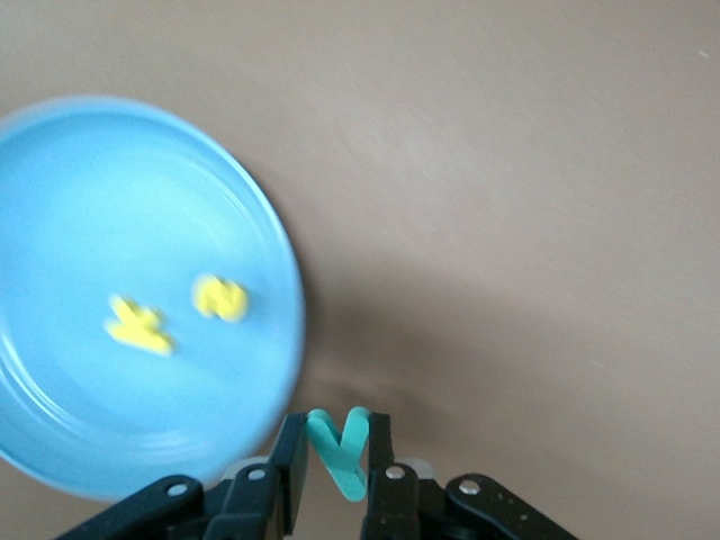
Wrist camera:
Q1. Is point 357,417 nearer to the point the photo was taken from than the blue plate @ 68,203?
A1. Yes

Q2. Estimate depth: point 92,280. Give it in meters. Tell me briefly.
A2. Point 92,280 appears at a camera distance of 0.231 meters.

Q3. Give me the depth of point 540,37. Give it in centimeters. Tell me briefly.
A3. In this image, the depth of point 540,37 is roughly 20.8 centimeters.

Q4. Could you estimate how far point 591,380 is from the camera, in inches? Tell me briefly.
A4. Point 591,380 has a depth from the camera of 8.8 inches.

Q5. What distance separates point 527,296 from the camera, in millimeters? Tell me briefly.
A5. The depth of point 527,296 is 221 millimeters.

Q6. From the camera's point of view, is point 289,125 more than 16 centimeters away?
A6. Yes

